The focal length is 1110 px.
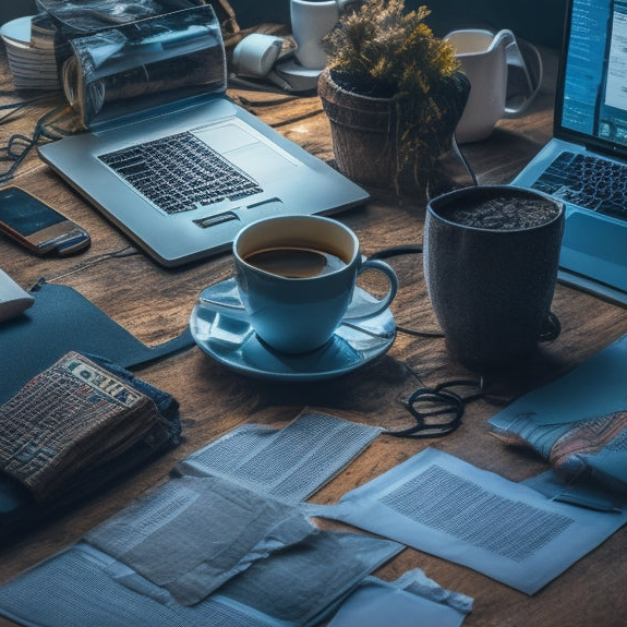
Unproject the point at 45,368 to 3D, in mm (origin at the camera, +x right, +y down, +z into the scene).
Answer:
(-281, 57, 1158)

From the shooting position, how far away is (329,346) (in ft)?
3.92

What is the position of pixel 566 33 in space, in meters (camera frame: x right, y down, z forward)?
(0.33, -0.37, 1.45)

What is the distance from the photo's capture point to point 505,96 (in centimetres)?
168

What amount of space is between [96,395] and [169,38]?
78 cm

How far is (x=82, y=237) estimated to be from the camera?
1399 millimetres

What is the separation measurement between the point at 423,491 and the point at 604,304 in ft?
1.31

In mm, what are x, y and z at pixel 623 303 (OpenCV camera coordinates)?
(355, -12, 1282)

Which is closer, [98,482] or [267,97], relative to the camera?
[98,482]

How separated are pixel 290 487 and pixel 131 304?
0.37 meters

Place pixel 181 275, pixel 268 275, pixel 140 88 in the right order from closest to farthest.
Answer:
pixel 268 275
pixel 181 275
pixel 140 88

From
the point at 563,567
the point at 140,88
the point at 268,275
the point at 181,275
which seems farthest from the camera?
the point at 140,88

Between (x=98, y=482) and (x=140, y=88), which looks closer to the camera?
(x=98, y=482)

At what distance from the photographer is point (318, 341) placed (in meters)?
1.18

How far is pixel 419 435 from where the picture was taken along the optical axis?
1.09 metres

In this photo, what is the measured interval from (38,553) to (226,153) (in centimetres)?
77

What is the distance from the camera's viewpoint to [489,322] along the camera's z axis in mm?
1151

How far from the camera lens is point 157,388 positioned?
3.61 ft

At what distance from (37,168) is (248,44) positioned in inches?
18.3

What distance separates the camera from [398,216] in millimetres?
1474

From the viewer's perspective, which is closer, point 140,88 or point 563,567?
point 563,567

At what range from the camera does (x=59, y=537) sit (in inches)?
38.2

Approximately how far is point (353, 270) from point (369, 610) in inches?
15.0
